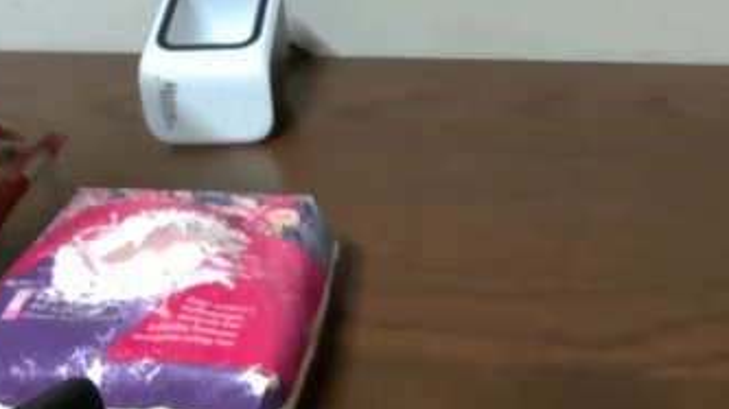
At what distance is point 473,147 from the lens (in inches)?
18.76

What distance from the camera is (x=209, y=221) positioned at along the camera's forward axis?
0.320 metres

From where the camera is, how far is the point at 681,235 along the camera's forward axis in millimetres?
377

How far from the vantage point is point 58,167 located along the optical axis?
0.500 meters

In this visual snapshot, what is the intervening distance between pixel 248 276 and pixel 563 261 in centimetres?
17.0

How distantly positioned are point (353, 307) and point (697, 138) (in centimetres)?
27.0

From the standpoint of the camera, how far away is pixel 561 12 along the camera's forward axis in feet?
1.835

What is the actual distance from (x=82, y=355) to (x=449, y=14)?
41.4 cm

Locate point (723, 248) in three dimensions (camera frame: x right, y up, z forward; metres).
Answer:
(0.194, -0.024, 0.364)

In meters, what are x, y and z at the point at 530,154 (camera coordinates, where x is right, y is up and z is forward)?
(0.111, 0.033, 0.462)

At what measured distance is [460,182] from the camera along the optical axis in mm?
442

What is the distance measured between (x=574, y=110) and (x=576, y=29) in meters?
0.097

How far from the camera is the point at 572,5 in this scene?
55.4cm

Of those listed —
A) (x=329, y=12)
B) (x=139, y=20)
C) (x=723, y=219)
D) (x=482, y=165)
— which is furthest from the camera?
(x=139, y=20)

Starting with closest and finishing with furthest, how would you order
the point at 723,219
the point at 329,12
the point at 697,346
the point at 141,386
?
the point at 141,386 < the point at 697,346 < the point at 723,219 < the point at 329,12

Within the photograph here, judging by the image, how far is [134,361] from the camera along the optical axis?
0.869 feet

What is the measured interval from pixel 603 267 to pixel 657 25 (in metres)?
0.282

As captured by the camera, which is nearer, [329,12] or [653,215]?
[653,215]

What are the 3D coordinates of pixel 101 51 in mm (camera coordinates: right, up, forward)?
(-236, 140, 673)

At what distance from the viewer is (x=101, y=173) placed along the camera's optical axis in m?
0.487

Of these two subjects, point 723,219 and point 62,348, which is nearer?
point 62,348

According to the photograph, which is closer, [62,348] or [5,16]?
[62,348]

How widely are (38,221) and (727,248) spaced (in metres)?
0.396
